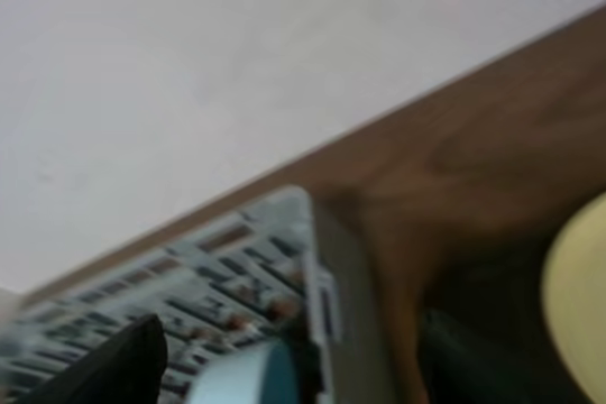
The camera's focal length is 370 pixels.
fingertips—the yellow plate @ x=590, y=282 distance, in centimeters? 24.7 cm
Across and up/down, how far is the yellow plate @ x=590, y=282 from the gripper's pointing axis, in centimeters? 20.2 cm to the right, 7.9 cm down
